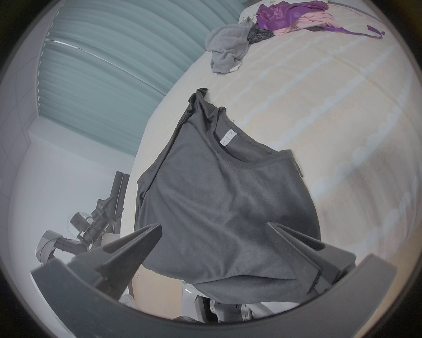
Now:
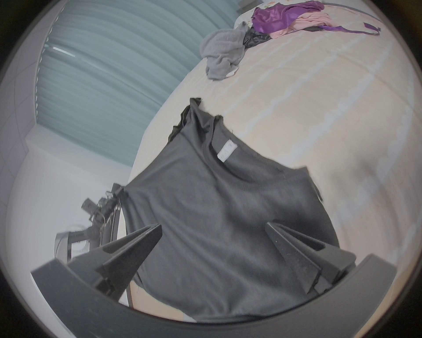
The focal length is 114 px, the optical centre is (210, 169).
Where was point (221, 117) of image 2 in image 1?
[224, 108]
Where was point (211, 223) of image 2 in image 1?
[213, 196]
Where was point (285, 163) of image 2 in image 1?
[275, 148]
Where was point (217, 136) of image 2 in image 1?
[220, 126]
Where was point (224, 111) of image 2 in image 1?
[227, 104]
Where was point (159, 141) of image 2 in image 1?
[165, 130]
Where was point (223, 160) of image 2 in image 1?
[225, 145]
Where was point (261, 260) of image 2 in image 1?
[253, 223]
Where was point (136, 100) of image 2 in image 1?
[140, 90]
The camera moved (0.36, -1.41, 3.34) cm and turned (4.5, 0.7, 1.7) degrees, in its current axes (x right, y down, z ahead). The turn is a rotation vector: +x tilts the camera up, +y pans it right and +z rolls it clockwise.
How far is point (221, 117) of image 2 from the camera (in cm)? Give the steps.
Match in image 1: (224, 108)
Lens distortion: small
Corrected for the turn = (224, 108) rotated by (-4.5, -0.7, -1.7) degrees = (220, 119)
Disparity in y = 119 − 117 = 2 px, too small to triangulate
Depth by eye ≈ 21.3 cm
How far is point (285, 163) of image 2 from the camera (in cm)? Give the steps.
Match in image 1: (275, 148)
Lens distortion: too large to triangulate
Depth by eye ≈ 11.0 cm
